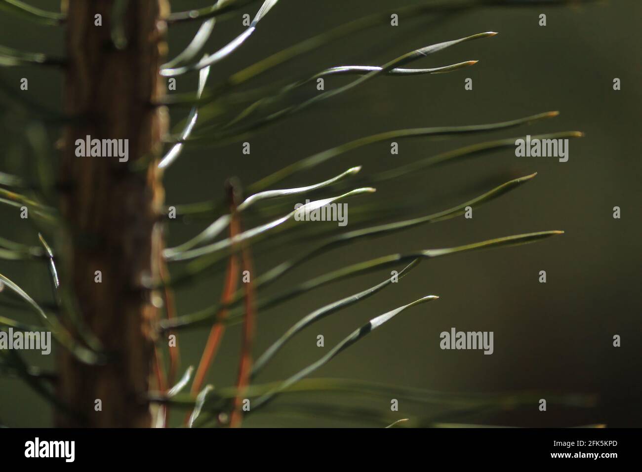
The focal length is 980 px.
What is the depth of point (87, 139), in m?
0.111
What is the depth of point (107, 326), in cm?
11.0
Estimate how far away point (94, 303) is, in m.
0.110
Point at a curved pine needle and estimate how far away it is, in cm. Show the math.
Position in the image: (395, 393)
Opposite edges: (151, 393), (594, 400)
Apparent size = sqrt((594 - 151)^2 + (400 - 393)^2) = 443 px
Actual size: about 5.2 cm
Depth = focal length * actual size / apparent size = 980 * 5.2 / 443 = 11.5 cm
